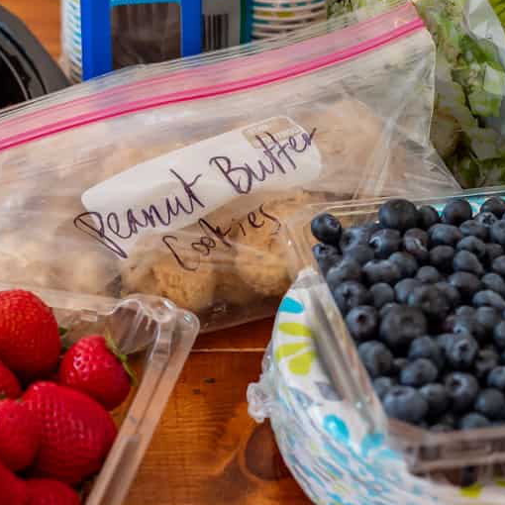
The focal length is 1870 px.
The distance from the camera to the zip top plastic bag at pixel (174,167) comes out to 82 cm.
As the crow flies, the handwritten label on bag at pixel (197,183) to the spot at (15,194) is 8 cm.
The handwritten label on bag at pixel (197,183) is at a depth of 82 cm.
